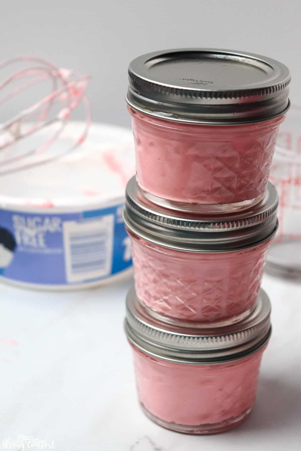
**Question:** What is the distance between the silver metal lid at x=209, y=86 and point x=191, y=266, measured point to point? Reply in plain English.
**Answer:** A string stretched from the silver metal lid at x=209, y=86 to point x=191, y=266 would measure 88 millimetres.

**Question:** Which is further into the scene, the glass mason jar at x=206, y=126 or point x=134, y=190? Reply in plain English.
**Answer:** In terms of distance to the camera, between the glass mason jar at x=206, y=126 and point x=134, y=190 the larger belongs to point x=134, y=190.

**Question:** Estimate the camera's range to point x=262, y=106. Reply in plain English.
**Answer:** Relative to the camera, point x=262, y=106 sits at a depth of 389 millimetres.

**Question:** What's the depth to the silver metal lid at x=209, y=86? Reply in plain English.
**Answer:** Looking through the camera, the silver metal lid at x=209, y=86 is about 388 millimetres away.

